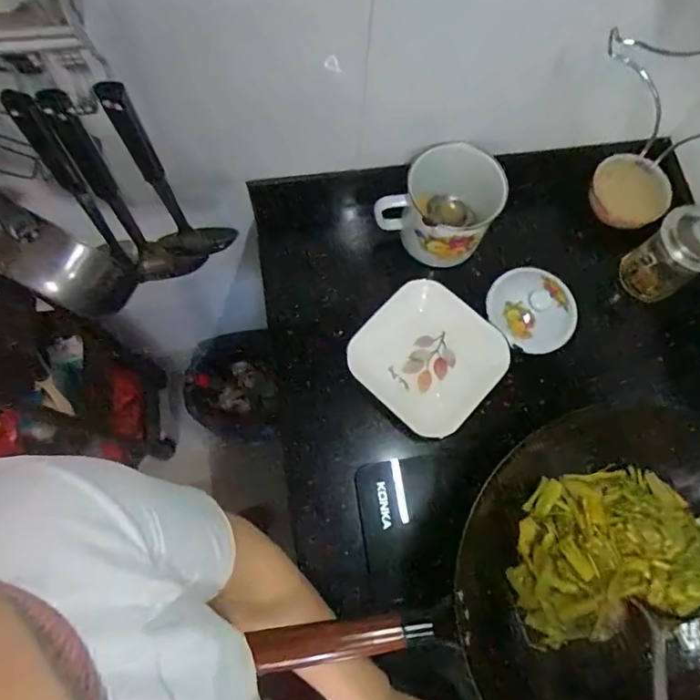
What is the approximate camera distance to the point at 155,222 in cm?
72.7

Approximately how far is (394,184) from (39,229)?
1.421 ft

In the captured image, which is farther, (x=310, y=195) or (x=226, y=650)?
(x=310, y=195)

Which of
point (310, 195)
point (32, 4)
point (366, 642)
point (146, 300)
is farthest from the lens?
point (146, 300)

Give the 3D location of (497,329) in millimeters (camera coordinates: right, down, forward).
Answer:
(196, -27, 694)

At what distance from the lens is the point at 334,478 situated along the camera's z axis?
2.172 feet

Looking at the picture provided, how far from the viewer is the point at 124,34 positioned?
54.5 cm

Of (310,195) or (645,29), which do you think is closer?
(645,29)

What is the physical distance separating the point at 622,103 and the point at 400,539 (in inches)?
24.39

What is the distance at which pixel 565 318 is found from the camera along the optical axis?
0.69 m

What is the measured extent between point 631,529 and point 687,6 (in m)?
0.53

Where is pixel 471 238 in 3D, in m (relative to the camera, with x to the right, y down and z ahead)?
(0.158, -0.145, 0.676)

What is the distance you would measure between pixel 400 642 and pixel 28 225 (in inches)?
19.83

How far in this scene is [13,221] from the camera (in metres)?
0.48

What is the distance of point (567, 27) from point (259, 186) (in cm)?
40.8

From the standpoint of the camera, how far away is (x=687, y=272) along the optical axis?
2.191 ft

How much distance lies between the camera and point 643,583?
21.05 inches

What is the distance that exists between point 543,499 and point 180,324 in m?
0.69

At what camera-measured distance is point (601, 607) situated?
1.767 ft

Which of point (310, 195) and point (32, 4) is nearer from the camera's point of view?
point (32, 4)

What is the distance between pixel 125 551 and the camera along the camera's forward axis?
0.28 metres

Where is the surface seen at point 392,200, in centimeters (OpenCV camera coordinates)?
(5.5, -19.3, 67.6)

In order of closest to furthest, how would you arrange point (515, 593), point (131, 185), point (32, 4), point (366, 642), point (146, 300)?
1. point (32, 4)
2. point (366, 642)
3. point (515, 593)
4. point (131, 185)
5. point (146, 300)
